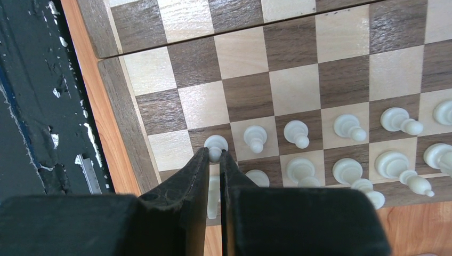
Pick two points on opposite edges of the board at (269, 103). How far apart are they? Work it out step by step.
True size ≈ 19.8 cm
Edge pixels: (136, 103), (437, 103)
Apparent size = 437 - 136 = 301 px
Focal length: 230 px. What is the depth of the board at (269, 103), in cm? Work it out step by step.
Distance from the camera = focal length · true size / apparent size = 230 · 19.8 / 301 = 15.1 cm
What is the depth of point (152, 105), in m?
0.16
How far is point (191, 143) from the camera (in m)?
0.17
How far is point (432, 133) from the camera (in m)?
0.15
